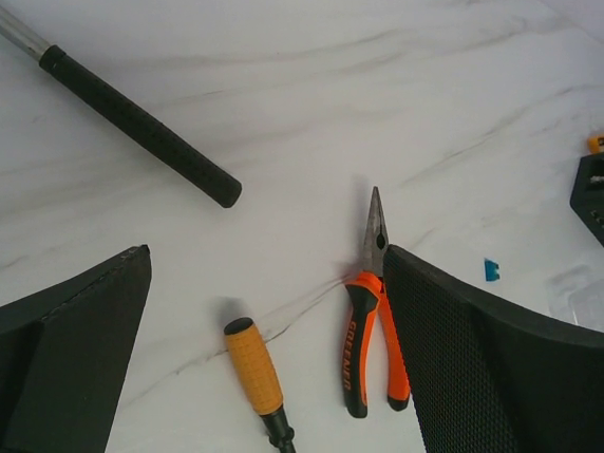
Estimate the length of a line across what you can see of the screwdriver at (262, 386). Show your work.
Actual size: about 2.0 cm
Endpoints: (246, 393), (278, 380)
Size in pixels = sqrt((278 - 246)^2 + (393 - 380)^2) = 35 px
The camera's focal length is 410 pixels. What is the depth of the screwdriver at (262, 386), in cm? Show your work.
Distance from the camera = focal length * actual size / size in pixels = 410 * 2.0 / 35 = 23.4 cm
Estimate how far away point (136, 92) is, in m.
0.254
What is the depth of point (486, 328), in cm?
8.0
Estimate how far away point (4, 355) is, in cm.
7.1
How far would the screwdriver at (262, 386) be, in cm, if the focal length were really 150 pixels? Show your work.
Distance from the camera = focal length * actual size / size in pixels = 150 * 2.0 / 35 = 8.6 cm
